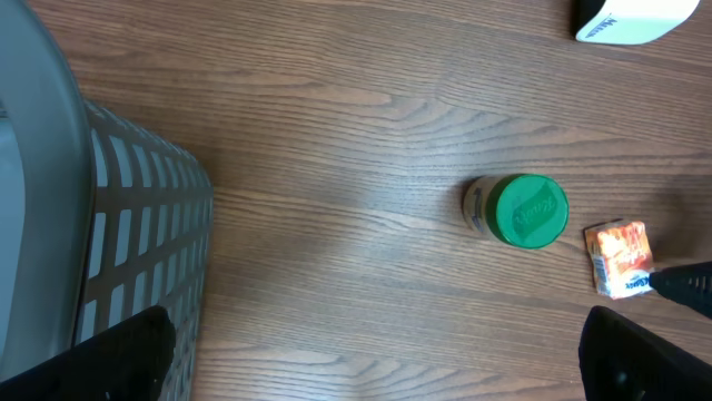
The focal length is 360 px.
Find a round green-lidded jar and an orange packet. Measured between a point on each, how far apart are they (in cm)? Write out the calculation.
Round green-lidded jar: at (515, 205), depth ≈ 30.8 cm
Orange packet: at (616, 240), depth ≈ 37.6 cm
Offset in the image plane ≈ 14.2 cm
Depth offset = 37.6 − 30.8 = 6.8 cm
Straight-line distance = √(offset in the image plane² + depth offset²) = √(14.2² + 6.8²) = 15.7 cm
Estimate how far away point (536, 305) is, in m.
0.402
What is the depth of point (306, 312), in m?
0.388
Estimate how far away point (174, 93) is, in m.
0.367
